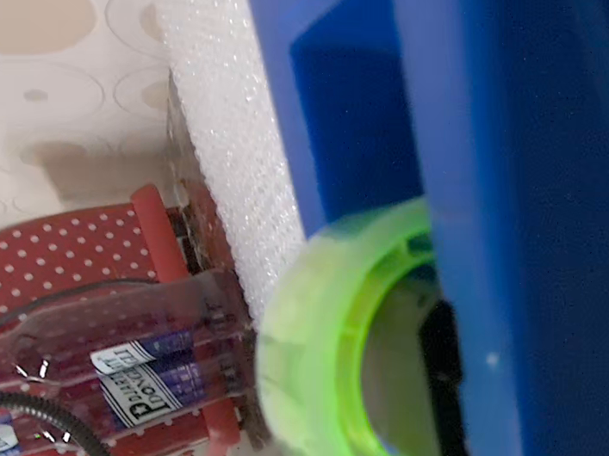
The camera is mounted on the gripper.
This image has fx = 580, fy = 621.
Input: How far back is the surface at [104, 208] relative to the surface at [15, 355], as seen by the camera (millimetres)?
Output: 226
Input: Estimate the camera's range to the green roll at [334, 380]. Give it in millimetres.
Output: 70
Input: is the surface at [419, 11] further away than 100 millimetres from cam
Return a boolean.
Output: false
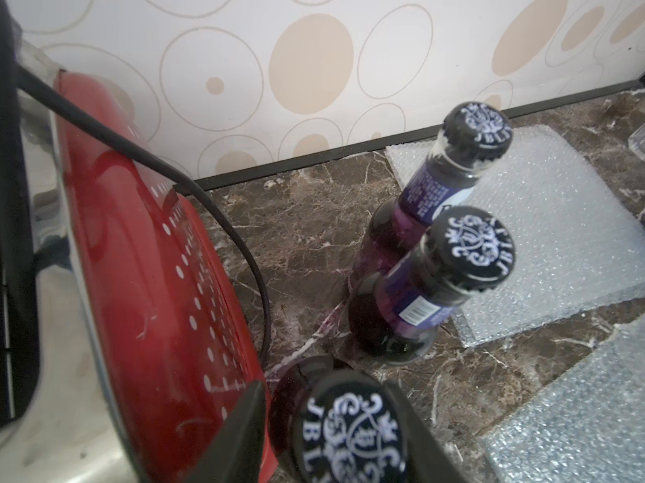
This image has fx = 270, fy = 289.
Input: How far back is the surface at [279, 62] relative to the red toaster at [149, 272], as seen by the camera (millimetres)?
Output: 192
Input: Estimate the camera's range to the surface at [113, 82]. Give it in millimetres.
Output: 254
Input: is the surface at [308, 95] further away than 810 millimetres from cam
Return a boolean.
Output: false
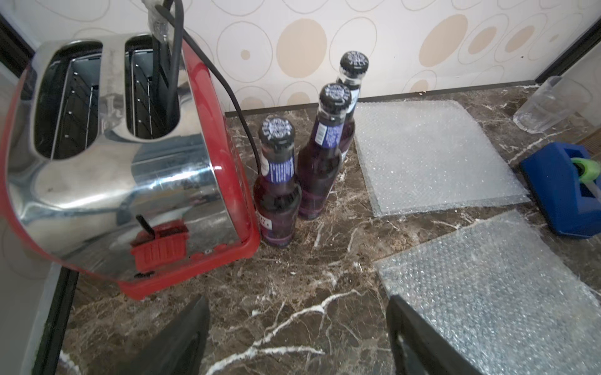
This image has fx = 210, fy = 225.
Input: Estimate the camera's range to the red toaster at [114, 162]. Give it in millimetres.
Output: 157
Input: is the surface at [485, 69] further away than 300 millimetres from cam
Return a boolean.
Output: true
